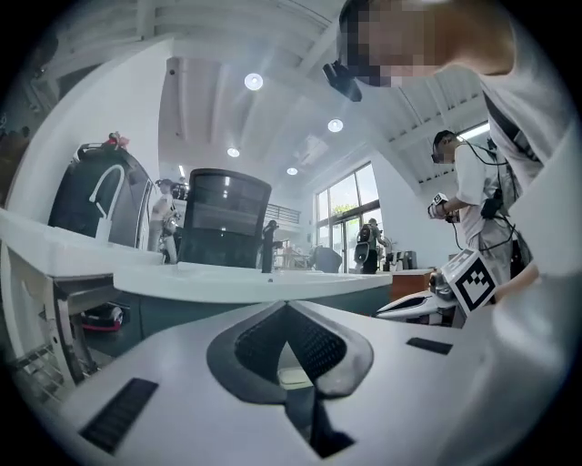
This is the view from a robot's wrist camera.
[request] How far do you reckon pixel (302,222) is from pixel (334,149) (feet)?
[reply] 11.9
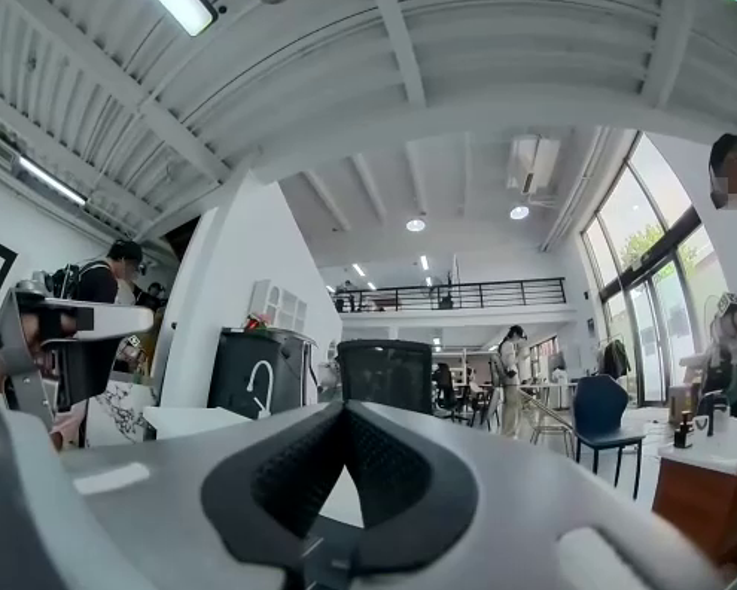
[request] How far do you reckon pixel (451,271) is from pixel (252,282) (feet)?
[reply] 17.9
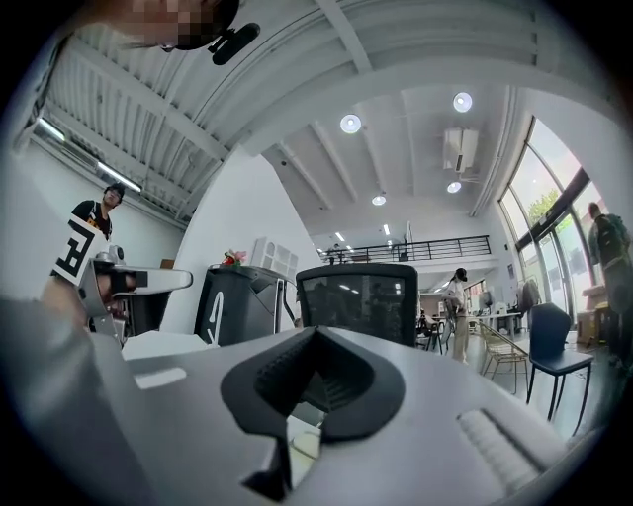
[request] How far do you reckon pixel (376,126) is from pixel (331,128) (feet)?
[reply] 4.0
